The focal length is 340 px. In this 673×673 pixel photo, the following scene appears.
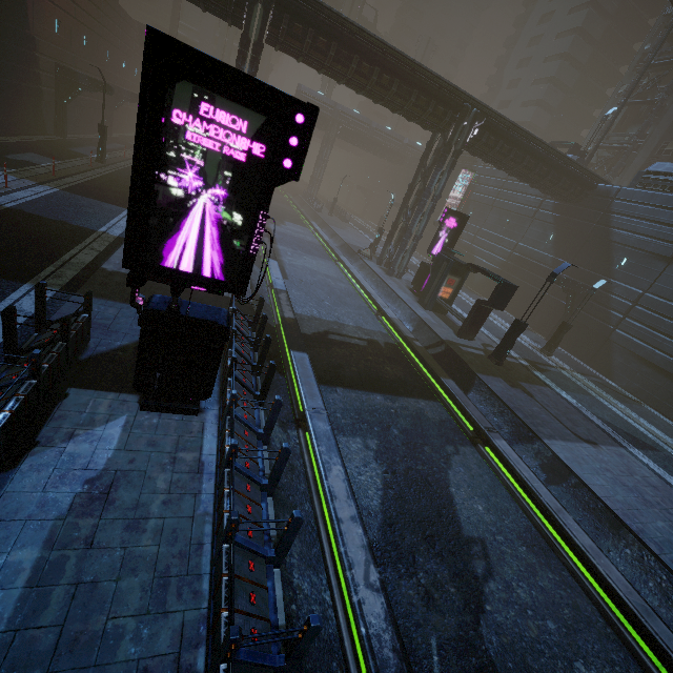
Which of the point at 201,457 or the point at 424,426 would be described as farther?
the point at 424,426

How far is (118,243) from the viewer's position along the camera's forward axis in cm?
1324

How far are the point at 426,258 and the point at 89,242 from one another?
39.8m

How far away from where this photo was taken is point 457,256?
39.9m

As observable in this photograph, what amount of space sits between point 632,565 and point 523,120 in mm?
63424

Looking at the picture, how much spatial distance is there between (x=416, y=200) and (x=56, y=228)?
75.2 ft

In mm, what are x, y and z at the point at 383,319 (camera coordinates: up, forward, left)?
(1019, 19766, -2749)

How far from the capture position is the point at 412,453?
34.0 feet

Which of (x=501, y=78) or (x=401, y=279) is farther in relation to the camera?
(x=501, y=78)

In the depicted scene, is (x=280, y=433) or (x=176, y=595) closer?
(x=176, y=595)

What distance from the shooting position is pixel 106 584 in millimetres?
4223

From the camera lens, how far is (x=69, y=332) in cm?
650

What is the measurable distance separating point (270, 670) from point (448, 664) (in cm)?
382

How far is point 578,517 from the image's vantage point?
998cm

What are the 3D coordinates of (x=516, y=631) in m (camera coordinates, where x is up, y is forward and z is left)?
(-5.91, 6.75, -3.62)

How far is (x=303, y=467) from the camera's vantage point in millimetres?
8305

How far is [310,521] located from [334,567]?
40.7 inches

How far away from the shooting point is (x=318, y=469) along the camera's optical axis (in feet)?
25.1

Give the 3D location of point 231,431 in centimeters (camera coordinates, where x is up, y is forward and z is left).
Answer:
(-164, 579, 180)

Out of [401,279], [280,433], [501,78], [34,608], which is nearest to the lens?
[34,608]

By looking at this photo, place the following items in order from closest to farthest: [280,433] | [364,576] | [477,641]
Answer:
[364,576]
[477,641]
[280,433]

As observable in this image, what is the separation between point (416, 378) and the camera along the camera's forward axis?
15.1 metres

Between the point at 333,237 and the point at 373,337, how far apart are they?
21.2m
